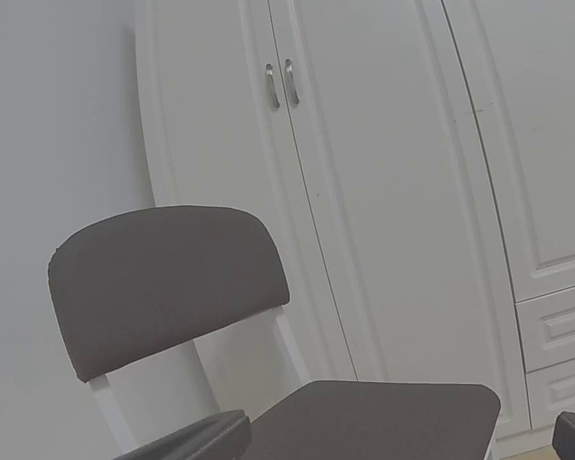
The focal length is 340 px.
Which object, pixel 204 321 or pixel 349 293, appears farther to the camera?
pixel 349 293

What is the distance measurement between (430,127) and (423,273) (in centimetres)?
31.9

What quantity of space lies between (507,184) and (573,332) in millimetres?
394

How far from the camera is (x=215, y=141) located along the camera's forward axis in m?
0.820

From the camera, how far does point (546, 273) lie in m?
0.588

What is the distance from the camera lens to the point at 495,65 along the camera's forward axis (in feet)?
1.982

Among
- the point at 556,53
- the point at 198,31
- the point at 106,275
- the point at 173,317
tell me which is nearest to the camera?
the point at 106,275

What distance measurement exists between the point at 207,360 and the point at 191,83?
691 mm

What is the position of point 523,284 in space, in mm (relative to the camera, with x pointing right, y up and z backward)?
(510, -119, -607)

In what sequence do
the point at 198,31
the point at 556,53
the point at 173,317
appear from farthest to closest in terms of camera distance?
the point at 198,31 > the point at 556,53 > the point at 173,317

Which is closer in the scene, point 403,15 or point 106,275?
point 106,275

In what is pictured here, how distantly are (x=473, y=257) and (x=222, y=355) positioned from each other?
651 mm

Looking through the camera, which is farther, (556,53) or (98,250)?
(556,53)

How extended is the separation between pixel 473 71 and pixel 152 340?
0.786m

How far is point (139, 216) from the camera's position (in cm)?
51.9

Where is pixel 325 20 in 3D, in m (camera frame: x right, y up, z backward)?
(0.061, 0.487, -0.723)

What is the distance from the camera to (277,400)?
0.800 meters

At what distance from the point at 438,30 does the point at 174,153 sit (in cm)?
68.6

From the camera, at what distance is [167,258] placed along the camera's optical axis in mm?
523

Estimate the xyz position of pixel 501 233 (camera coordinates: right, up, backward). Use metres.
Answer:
(0.451, -0.003, -0.621)

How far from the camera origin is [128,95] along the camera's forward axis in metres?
1.175

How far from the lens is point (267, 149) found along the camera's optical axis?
778 millimetres

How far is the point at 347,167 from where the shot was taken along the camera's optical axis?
0.722 meters
